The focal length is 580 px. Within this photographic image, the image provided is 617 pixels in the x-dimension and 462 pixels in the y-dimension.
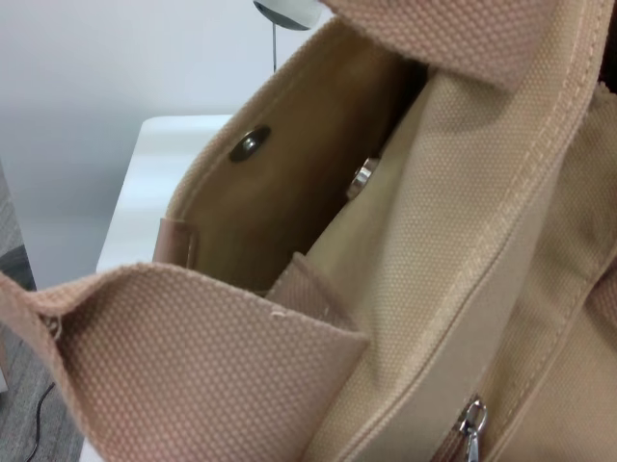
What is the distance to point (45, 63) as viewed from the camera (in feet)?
2.50

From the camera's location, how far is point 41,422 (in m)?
1.30

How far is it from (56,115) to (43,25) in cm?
12.1

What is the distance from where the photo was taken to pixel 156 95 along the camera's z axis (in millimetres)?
817

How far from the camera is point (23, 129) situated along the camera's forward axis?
80.6cm

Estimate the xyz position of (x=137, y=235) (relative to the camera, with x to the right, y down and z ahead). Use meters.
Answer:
(-0.174, 0.003, 0.574)

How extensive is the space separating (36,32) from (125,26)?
0.358ft

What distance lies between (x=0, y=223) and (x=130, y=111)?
121.2 centimetres

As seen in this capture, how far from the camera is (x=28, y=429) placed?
128.5 cm

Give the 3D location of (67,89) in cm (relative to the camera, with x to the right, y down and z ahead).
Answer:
(-33.1, -19.1, 78.7)

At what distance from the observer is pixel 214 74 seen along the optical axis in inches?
32.19

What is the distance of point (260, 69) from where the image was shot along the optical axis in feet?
2.71

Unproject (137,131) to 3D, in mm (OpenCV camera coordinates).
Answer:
(-253, -145, 837)

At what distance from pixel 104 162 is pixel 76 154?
38mm

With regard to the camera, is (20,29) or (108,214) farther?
(108,214)

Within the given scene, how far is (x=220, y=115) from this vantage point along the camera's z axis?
0.85 metres

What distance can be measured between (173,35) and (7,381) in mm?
1007

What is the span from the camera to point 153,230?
1.914ft

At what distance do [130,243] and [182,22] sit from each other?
0.35m
